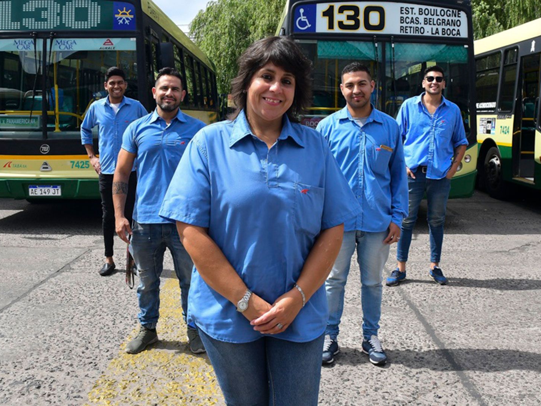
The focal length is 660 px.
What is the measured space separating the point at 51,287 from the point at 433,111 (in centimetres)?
366

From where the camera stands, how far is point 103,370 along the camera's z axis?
3.86 meters

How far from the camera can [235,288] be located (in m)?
2.03

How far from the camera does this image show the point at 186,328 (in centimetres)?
461

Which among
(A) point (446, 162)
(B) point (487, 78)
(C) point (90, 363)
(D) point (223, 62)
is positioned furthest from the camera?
(D) point (223, 62)

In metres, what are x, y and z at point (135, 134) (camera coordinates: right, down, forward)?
(-0.85, -0.44, 4.21)

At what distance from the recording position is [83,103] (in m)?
8.39

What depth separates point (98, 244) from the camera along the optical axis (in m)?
7.63

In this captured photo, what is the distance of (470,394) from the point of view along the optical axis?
11.6 feet

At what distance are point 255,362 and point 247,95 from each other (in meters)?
0.88

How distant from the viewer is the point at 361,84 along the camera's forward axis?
3.95 m

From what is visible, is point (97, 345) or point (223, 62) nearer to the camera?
point (97, 345)

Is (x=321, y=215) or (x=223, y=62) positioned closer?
(x=321, y=215)

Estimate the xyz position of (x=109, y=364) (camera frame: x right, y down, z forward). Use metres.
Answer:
(-0.95, 0.95, 3.95)

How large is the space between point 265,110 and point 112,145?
13.7 feet

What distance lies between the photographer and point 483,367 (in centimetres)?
389

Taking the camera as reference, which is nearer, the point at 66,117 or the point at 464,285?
the point at 464,285

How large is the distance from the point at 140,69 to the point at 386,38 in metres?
3.15

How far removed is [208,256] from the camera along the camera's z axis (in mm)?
2052

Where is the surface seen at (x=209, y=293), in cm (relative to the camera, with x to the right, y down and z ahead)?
(-20, 29, 213)

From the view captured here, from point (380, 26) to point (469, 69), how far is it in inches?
51.7

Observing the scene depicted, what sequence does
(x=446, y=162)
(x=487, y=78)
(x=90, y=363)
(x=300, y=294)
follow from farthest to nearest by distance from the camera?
(x=487, y=78), (x=446, y=162), (x=90, y=363), (x=300, y=294)

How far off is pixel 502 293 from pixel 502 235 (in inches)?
117
